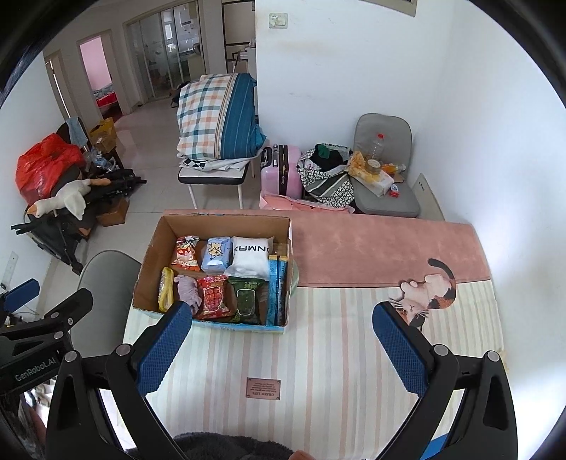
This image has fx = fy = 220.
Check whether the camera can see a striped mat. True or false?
true
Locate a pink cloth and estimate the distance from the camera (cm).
[371, 247], 58.0 centimetres
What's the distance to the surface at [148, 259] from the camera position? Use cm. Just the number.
44.1
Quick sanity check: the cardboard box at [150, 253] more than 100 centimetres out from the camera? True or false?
false
